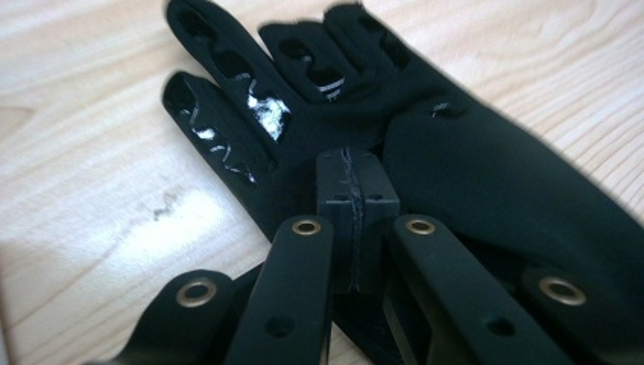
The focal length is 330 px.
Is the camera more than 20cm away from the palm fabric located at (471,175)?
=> no
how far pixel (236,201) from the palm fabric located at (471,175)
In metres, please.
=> 0.084m
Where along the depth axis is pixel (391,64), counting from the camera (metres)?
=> 0.136m
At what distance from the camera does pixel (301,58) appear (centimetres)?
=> 13.3cm
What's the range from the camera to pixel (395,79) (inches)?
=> 5.2in
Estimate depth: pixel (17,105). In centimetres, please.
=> 12.8cm
